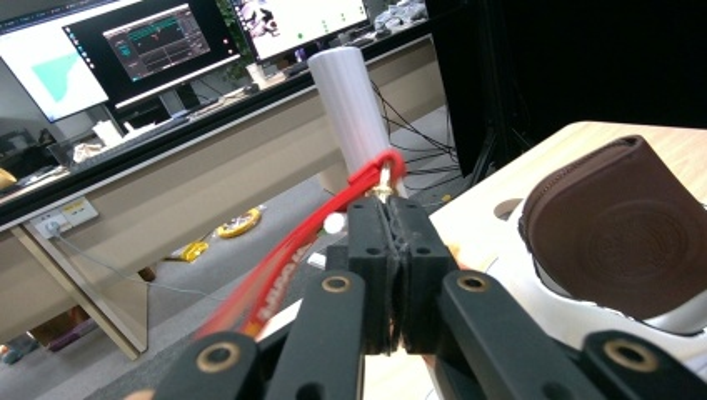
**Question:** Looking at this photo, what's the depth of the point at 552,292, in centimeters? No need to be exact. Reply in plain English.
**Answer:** From where the picture was taken, the point at 552,292 is about 21cm away.

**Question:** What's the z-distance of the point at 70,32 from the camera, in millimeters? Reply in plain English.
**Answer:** The distance between the lens and the point at 70,32 is 1423mm.

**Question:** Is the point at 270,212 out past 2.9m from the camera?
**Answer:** No

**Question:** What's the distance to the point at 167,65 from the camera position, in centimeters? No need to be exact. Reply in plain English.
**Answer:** From the lens, the point at 167,65 is about 162cm away.

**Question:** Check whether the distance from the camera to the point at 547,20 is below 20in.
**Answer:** No

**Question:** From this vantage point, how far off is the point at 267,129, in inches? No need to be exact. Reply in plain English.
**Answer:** The point at 267,129 has a depth from the camera of 59in.

